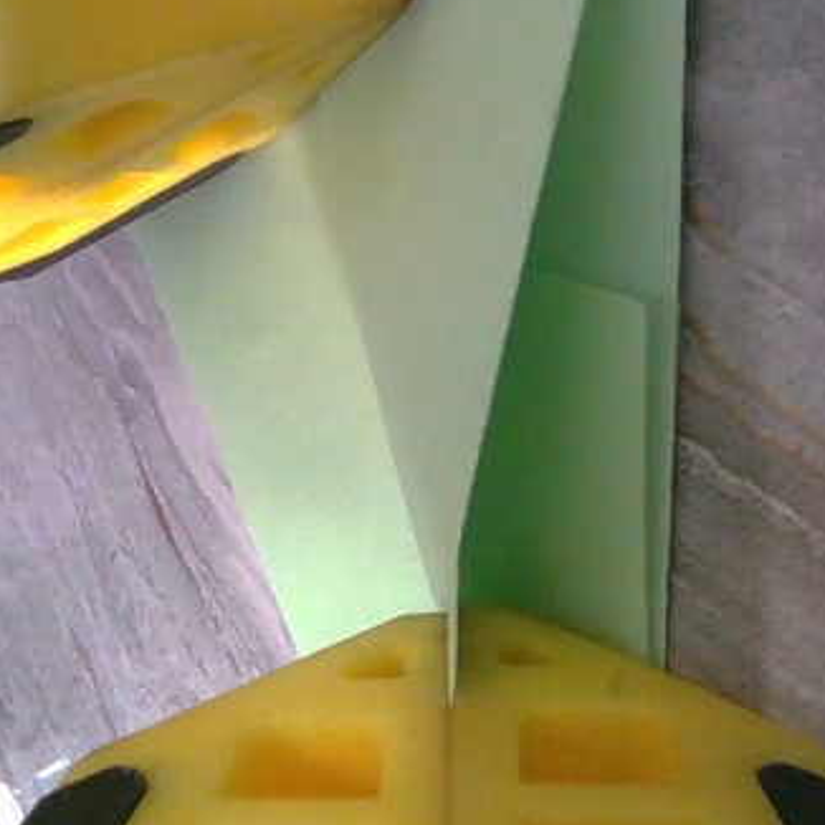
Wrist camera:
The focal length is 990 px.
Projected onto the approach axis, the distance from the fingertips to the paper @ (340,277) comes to 3 centimeters.
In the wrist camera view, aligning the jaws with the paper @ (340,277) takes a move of 1 centimeter to the left and 3 centimeters up.
